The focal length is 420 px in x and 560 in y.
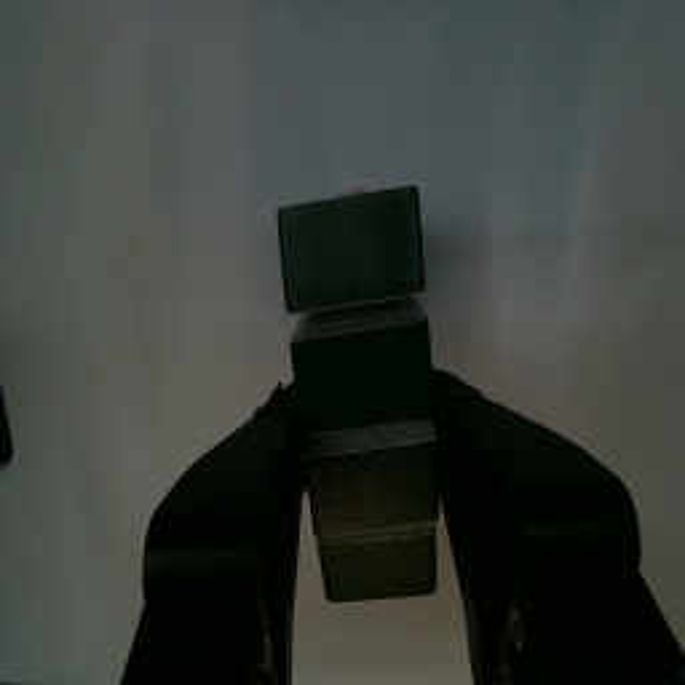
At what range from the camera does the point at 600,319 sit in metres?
0.144

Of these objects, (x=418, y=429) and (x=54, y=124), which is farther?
(x=54, y=124)

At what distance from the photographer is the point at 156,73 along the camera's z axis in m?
0.148

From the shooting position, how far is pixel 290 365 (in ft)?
0.527

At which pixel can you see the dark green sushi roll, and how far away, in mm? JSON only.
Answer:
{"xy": [365, 349], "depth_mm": 93}

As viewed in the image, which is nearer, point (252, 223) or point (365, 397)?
point (365, 397)

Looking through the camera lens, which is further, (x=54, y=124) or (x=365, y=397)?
(x=54, y=124)

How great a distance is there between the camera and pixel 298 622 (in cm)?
18.0

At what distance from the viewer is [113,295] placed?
164mm

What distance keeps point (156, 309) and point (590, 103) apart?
0.535 feet

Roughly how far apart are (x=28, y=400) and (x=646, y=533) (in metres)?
0.252

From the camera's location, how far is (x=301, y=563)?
17.6 centimetres

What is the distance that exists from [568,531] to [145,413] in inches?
6.18

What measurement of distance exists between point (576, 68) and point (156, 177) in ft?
0.483

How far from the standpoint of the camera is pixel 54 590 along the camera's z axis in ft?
0.634

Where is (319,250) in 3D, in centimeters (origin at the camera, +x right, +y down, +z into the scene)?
(-0.6, -1.7, 9.9)

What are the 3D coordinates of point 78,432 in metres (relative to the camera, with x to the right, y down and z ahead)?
(-0.114, 0.028, 0.177)

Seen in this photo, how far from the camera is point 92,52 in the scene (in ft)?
0.491
